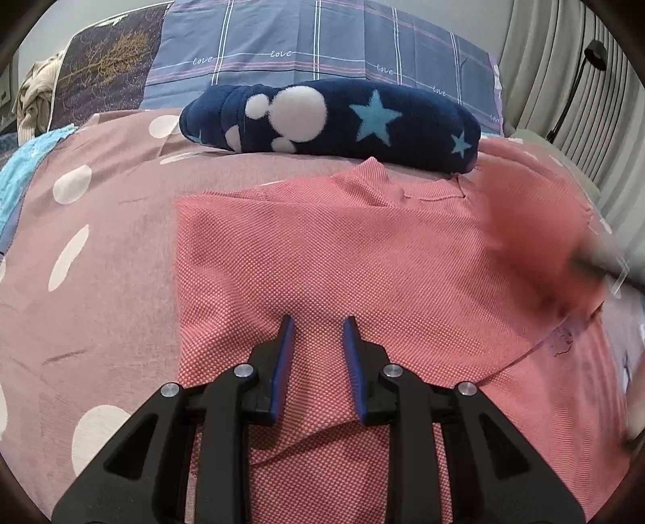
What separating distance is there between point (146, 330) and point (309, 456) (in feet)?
0.323

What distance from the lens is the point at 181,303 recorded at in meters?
0.107

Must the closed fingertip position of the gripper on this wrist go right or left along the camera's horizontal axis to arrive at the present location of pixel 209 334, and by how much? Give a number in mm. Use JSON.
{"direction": "left", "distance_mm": 48}

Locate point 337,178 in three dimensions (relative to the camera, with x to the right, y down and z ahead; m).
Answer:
(0.013, -0.068, 0.195)

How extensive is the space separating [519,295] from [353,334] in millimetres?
140

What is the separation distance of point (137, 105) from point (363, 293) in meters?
0.849

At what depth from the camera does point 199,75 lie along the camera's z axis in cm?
52.0

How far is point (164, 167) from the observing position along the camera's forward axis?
21.9cm

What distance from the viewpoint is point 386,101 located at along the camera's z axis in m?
0.205

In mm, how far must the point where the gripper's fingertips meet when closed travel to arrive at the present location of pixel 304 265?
34

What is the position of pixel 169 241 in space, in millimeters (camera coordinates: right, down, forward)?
(-100, -13, 140)

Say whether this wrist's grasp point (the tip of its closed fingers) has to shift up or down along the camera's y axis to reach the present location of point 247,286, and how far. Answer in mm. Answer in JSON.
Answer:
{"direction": "up", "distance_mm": 23}

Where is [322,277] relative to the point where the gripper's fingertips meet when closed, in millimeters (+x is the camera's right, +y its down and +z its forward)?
(1, -26, 1)

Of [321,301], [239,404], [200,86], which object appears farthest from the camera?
[200,86]

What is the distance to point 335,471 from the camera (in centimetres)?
7.0

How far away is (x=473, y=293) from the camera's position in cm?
13.9

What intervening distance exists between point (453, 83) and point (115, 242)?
3.836 feet

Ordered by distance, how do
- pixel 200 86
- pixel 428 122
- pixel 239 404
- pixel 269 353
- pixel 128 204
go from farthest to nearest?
pixel 200 86
pixel 428 122
pixel 128 204
pixel 269 353
pixel 239 404

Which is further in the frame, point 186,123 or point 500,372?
point 186,123

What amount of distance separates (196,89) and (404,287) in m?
0.777

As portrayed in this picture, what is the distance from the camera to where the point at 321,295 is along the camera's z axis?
0.125 meters

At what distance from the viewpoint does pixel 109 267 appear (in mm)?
121

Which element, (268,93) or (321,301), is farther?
(268,93)

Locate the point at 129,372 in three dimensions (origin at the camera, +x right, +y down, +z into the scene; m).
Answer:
(-0.094, 0.054, 0.085)

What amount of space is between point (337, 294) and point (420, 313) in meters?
0.046

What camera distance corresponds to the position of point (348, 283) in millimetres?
133

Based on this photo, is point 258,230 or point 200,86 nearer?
point 258,230
